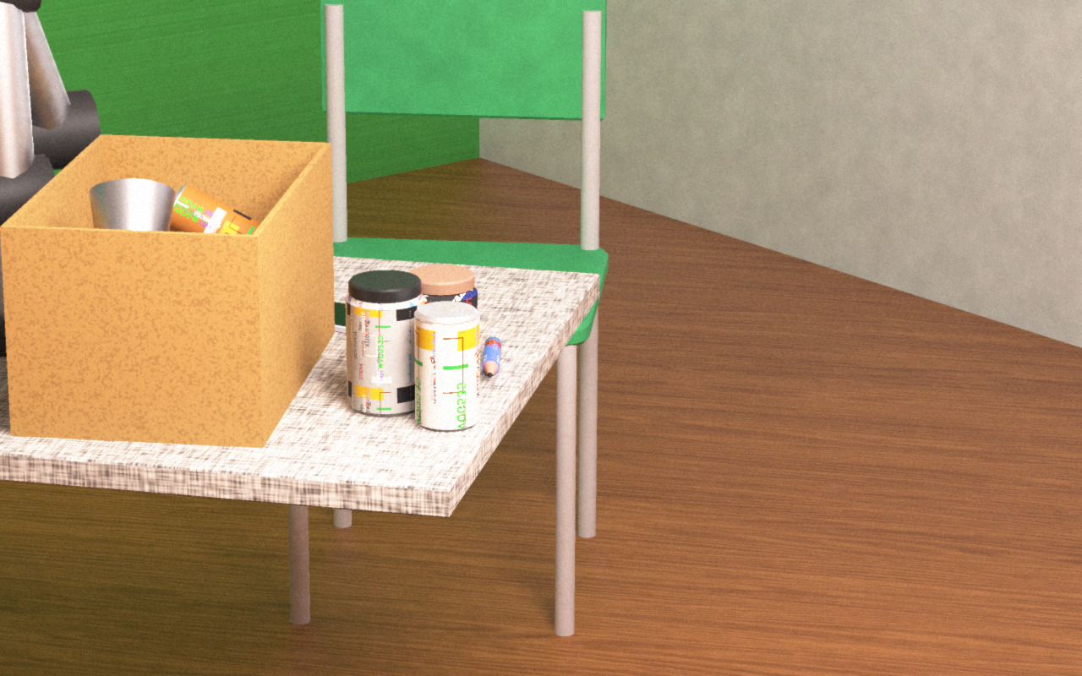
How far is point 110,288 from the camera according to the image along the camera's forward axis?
3006mm

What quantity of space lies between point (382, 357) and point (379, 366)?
11 mm

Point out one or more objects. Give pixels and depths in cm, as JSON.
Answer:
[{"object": "can", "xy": [446, 366], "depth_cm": 305.8}, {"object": "jar", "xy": [381, 342], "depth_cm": 309.6}]

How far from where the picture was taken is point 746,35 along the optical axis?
20.031 ft

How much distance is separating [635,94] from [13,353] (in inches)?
137.35

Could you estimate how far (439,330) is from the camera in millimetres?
3048

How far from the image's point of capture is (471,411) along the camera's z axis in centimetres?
308.5

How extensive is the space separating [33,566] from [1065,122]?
209.1cm

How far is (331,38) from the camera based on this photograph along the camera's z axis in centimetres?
445.4

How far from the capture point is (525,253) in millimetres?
4495

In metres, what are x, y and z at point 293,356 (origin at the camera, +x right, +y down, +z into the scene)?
(-0.259, 0.019, 3.172)

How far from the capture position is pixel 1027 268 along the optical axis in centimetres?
563.3

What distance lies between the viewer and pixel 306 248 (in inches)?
126.56

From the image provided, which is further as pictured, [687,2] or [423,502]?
[687,2]

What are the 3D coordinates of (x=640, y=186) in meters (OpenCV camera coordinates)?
(0.212, -0.323, 6.456)

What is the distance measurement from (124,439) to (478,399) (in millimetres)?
360

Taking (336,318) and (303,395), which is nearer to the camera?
(303,395)

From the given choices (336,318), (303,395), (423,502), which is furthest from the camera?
(336,318)
